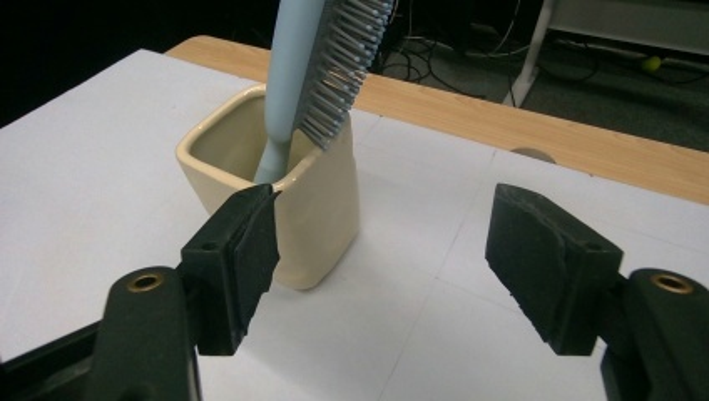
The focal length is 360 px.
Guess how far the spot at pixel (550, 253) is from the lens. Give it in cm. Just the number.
7.7

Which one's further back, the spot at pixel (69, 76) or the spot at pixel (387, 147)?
spot at pixel (69, 76)

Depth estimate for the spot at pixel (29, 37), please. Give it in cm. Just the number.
89.9

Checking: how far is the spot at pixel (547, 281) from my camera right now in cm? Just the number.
7.9

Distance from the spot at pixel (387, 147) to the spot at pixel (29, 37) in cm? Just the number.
106.4

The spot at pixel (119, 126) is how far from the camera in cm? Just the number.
40.6

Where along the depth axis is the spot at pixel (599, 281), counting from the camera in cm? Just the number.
6.9

